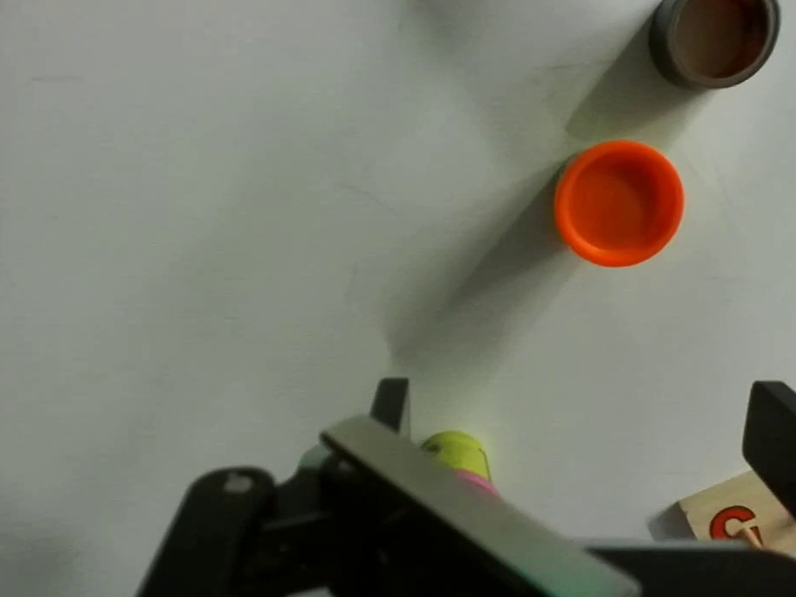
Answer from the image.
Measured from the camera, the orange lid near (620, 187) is 26 centimeters away.
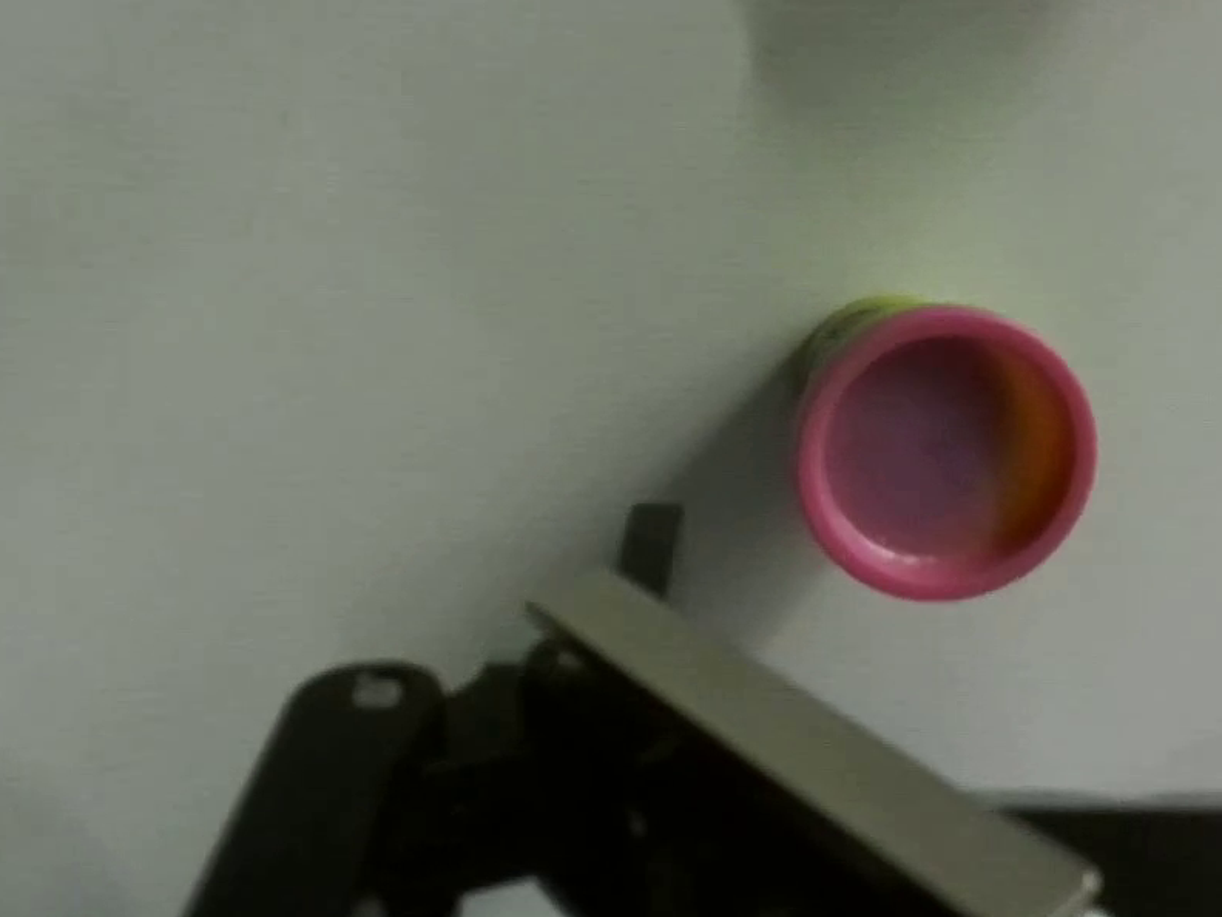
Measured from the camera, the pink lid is 19 centimeters away.
